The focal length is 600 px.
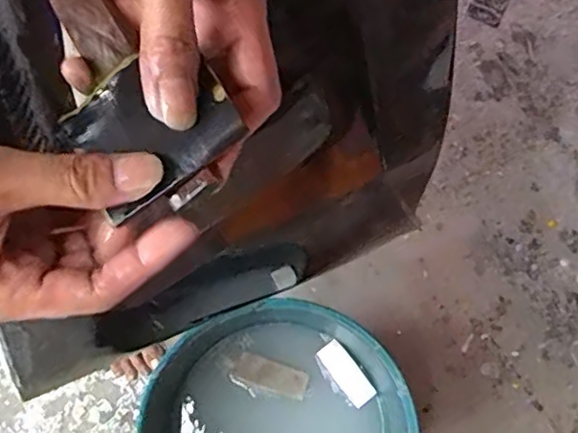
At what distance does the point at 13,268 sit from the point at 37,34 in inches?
5.71

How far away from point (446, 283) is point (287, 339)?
355 millimetres

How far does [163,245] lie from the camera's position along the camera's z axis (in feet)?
0.800

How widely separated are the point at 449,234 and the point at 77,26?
0.890m

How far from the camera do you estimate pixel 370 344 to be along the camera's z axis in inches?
27.32

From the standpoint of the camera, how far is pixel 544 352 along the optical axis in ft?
3.285

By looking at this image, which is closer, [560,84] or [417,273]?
[417,273]

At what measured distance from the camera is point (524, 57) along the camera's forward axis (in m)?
1.161

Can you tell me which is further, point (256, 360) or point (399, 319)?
point (399, 319)

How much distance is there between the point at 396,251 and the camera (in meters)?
1.046

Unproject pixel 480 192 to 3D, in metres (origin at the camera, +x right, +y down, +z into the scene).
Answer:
(0.349, -0.044, 1.082)

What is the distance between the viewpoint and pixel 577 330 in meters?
1.007

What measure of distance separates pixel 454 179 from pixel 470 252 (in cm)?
13.5

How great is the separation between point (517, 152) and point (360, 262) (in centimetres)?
36.7

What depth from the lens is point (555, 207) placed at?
1073 millimetres

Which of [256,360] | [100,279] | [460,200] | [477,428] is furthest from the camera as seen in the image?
[460,200]

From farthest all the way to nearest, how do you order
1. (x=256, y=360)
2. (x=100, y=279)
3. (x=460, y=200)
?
1. (x=460, y=200)
2. (x=256, y=360)
3. (x=100, y=279)

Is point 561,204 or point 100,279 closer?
point 100,279

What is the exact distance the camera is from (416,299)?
1022 mm

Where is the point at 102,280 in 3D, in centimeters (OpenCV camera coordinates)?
(-7.5, 2.6, 23.9)

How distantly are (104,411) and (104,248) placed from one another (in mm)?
794

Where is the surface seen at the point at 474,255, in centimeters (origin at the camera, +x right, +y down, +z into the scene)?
(32.6, 6.8, 104.9)

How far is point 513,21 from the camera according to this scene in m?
1.179
